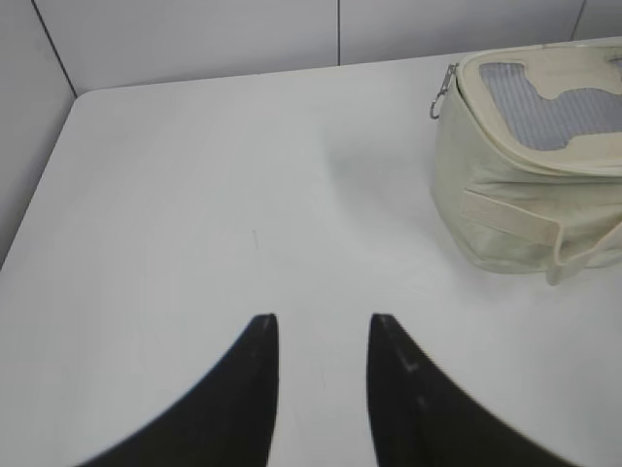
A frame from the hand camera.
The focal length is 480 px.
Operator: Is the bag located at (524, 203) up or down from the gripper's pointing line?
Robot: down
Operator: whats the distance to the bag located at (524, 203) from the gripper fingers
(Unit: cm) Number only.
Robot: 29.5
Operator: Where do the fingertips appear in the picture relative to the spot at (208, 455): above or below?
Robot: above
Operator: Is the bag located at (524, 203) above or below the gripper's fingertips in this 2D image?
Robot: above
